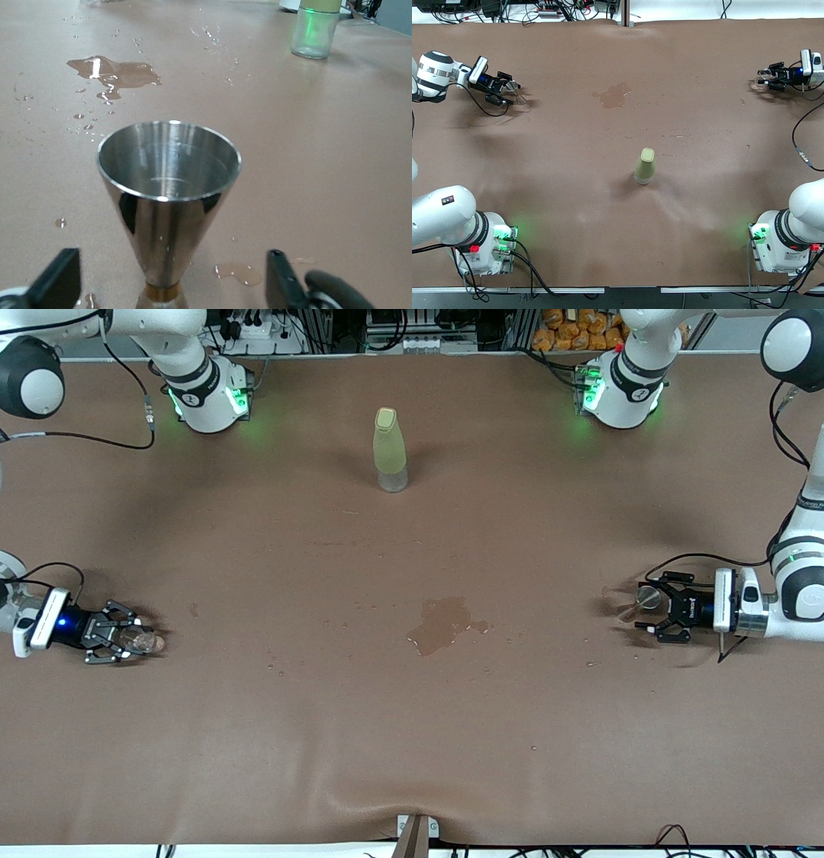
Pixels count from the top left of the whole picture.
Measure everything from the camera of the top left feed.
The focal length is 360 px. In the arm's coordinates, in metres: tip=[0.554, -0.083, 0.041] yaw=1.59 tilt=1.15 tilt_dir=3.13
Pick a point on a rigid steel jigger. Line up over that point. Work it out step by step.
Rigid steel jigger: at (167, 216)
Spot straight below the gripper: (173, 272)
Error right in the image: about -0.002 m
Error up in the image: about -0.033 m, after correcting for the viewing angle (in raw pixels, the point is above the landing spot)
Image right, in the arm's axes = (cos(yaw), sin(yaw)) = (cos(1.59), sin(1.59)) = (-0.019, 1.000)
Image up, in the arm's axes = (-sin(yaw), cos(yaw)) = (-1.000, -0.019)
Move = error right * image right + error up * image up = -0.002 * (-0.019, 1.000) + (-0.033) * (-1.000, -0.019) = (0.033, -0.001) m
New position = tip + move = (0.554, -0.083) + (0.033, -0.001) = (0.587, -0.084) m
Distance to move = sqrt(0.033^2 + (-0.001)^2) = 0.033 m
Already lined up (within 0.02 m)? 0.033 >= 0.02, so no
